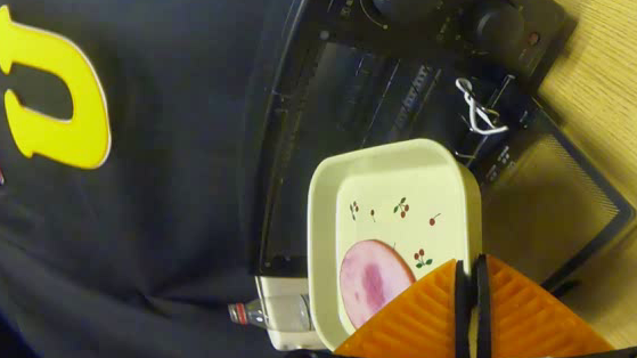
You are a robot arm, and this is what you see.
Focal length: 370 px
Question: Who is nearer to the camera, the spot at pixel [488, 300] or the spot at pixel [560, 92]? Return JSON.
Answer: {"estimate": "spot at pixel [488, 300]"}

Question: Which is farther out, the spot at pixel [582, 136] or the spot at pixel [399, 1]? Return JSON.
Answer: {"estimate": "spot at pixel [582, 136]"}

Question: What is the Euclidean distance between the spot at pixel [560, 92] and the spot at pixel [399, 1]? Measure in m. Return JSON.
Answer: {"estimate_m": 0.145}

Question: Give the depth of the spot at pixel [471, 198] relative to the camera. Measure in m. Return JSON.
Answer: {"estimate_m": 0.139}

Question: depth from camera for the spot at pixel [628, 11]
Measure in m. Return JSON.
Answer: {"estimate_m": 0.144}

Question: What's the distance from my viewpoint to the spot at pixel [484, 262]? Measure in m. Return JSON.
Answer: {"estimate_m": 0.127}

